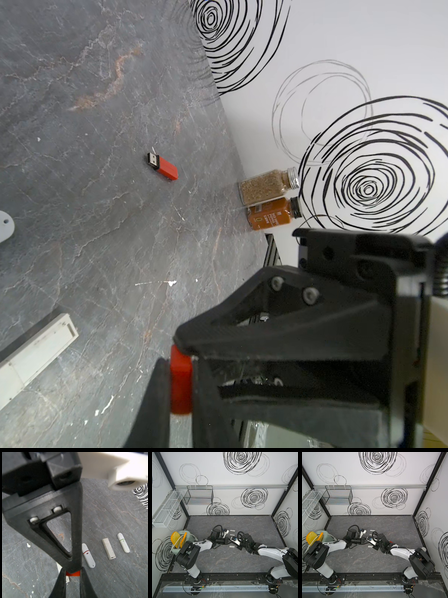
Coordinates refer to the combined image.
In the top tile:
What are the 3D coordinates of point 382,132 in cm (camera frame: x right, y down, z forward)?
(31.7, -17.8, 58.7)

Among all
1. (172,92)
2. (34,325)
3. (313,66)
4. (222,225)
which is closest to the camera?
(34,325)

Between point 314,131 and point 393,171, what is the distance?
0.597 ft

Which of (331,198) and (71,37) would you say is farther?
(331,198)

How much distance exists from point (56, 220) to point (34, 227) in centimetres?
1.6

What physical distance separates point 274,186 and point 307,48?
275mm

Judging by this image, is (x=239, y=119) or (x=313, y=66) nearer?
(x=313, y=66)

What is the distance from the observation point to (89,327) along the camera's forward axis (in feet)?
0.569

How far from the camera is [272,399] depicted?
0.331 feet

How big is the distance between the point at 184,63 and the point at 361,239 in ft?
1.389

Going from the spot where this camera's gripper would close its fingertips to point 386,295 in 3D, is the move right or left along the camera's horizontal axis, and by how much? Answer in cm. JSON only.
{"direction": "right", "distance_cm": 7.7}

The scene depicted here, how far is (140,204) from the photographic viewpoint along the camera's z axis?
254 mm

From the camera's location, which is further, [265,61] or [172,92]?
[265,61]

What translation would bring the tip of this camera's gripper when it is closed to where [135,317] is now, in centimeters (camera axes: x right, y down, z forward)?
(-6.5, 2.9, 12.4)

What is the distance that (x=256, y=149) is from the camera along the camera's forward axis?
0.660 metres

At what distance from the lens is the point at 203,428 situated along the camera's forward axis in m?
0.062

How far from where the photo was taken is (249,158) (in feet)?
2.206

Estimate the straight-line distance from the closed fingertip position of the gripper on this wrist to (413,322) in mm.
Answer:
92

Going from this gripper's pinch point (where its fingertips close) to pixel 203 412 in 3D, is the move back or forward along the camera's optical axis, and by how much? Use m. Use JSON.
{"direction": "back", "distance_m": 0.027}

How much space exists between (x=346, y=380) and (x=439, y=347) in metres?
0.036

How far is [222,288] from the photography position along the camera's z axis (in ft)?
1.293

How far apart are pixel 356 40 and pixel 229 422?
2.132ft

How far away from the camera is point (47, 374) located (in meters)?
0.141

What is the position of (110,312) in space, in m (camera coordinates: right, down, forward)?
(-0.094, 0.069, 0.194)

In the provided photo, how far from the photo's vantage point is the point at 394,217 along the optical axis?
65.6 cm

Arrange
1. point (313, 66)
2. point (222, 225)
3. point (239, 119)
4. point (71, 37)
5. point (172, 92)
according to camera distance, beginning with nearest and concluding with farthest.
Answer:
point (71, 37)
point (172, 92)
point (222, 225)
point (313, 66)
point (239, 119)

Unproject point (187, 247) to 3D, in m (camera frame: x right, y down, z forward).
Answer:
(-0.049, 0.029, 0.324)
